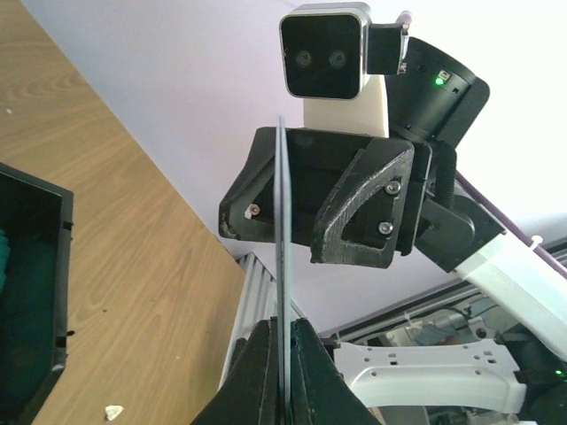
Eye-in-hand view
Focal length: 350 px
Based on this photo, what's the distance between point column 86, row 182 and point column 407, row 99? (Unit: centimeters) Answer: Roughly 36.3 cm.
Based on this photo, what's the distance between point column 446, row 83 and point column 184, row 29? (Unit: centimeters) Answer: Roughly 41.5 cm.
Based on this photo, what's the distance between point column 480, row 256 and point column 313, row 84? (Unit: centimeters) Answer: Roughly 20.2 cm.
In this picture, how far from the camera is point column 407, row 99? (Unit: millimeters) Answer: Roughly 237 mm.
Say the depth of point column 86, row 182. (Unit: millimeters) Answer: Roughly 408 mm.
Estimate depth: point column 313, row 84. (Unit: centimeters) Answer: Roughly 18.4 cm.
